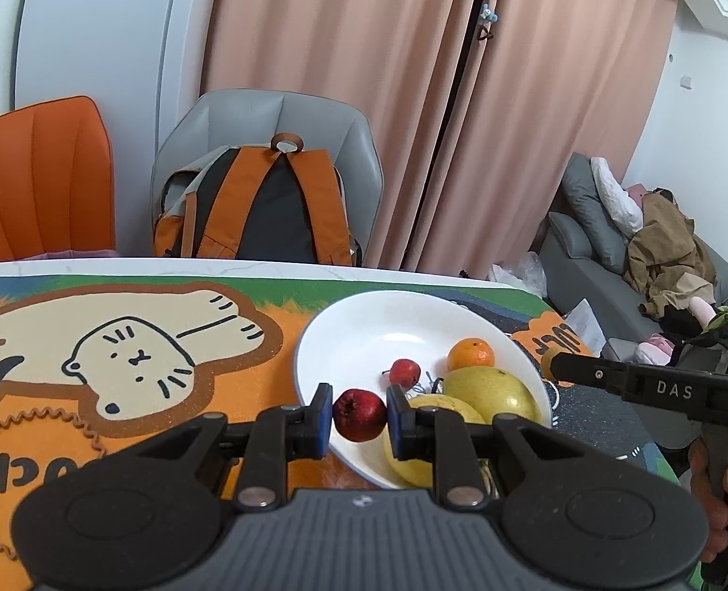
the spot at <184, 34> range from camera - 0.617 m
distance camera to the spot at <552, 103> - 1.417 m
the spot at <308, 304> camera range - 0.361 m
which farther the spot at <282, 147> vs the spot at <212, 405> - the spot at <282, 147>
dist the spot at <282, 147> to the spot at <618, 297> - 1.660 m
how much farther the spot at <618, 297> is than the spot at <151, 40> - 0.851 m
